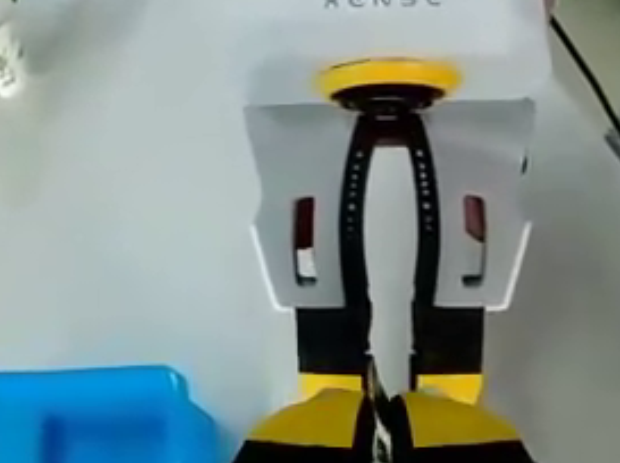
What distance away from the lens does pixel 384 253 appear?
257 mm

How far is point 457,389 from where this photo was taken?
140mm

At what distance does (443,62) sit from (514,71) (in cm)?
1.7

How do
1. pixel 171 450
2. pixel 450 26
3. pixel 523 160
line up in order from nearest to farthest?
1. pixel 450 26
2. pixel 523 160
3. pixel 171 450

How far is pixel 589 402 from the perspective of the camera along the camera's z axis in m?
0.184

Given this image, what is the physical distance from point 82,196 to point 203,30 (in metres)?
0.220

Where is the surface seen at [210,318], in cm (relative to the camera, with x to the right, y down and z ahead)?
(-5.4, 4.7, 25.2)

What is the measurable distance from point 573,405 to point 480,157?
135mm

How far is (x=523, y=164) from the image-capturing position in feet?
0.436

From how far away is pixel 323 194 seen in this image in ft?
0.470

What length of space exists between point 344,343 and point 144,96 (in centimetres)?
32.9

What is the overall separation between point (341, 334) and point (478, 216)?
5.5 cm

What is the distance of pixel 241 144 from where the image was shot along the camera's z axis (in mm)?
330

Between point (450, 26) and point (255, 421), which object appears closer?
point (450, 26)

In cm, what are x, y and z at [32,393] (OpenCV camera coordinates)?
(-13.8, 8.2, 19.8)

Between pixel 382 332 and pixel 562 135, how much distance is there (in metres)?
0.181

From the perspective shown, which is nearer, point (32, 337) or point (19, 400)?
point (19, 400)

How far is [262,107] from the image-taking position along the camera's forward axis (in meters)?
0.141

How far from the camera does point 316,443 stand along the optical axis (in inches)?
3.36

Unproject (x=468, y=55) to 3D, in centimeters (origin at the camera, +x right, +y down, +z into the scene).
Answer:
(2.7, -3.0, 7.5)

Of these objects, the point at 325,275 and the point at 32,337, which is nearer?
the point at 325,275

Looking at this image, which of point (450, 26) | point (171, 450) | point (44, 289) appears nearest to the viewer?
point (450, 26)

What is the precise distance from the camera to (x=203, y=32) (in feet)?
1.458
